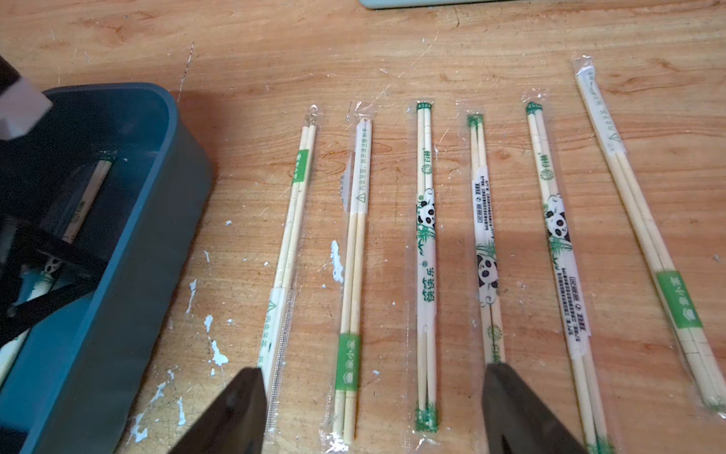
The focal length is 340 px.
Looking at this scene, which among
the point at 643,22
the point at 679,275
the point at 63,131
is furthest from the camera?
the point at 63,131

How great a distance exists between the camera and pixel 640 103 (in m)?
0.230

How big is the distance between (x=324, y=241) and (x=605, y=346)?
0.172m

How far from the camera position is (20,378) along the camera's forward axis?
244 mm

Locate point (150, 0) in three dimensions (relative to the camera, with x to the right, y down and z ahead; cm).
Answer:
(-26.8, -26.7, 41.5)

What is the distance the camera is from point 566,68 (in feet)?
0.828

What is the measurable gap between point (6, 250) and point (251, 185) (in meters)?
0.139

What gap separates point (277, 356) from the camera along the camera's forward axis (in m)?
0.218

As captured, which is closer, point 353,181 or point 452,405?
point 452,405

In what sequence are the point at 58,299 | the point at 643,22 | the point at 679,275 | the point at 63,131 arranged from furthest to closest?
the point at 63,131 > the point at 643,22 > the point at 58,299 > the point at 679,275

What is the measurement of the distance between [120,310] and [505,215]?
0.753 feet

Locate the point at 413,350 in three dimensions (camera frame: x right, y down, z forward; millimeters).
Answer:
(29, 65, 205)

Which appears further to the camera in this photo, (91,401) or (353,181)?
(353,181)

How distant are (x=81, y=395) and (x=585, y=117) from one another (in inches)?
13.15

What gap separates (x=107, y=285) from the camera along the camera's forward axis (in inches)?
7.19

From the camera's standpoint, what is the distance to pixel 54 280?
0.260 meters

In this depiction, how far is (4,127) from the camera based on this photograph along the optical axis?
7.69 inches

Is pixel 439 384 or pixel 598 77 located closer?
pixel 439 384

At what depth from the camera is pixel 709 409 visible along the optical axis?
0.169m

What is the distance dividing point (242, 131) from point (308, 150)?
0.239ft

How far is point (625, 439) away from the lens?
0.565ft

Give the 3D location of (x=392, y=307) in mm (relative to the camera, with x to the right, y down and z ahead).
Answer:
(18, 44, 216)

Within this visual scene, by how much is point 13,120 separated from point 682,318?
14.90 inches
